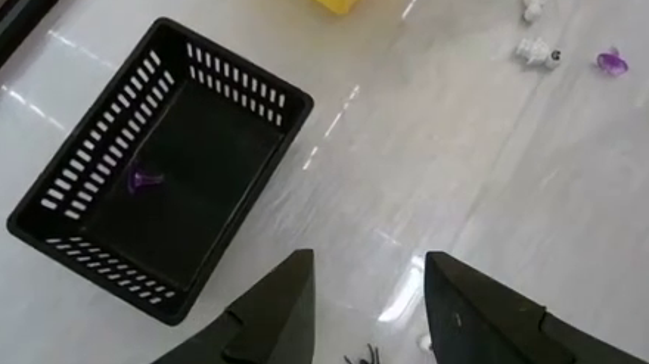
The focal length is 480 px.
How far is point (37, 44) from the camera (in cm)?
34.2
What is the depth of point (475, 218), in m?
0.338
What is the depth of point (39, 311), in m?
0.301
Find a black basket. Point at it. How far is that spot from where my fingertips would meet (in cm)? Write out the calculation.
Where the fingertips would meet: pixel (372, 272), depth ~ 11.0 cm
Black basket: pixel (90, 170), depth ~ 29.4 cm
Forward = object depth - fingertip depth = 29.4 - 11.0 = 18.4 cm
Right of the fingertips ~ -15.7 cm
Down from the fingertips ~ -3.1 cm
Distance = sqrt(forward**2 + right**2 + down**2) = sqrt(18.4**2 + (-15.7)**2 + (-3.1)**2) = 24.4 cm
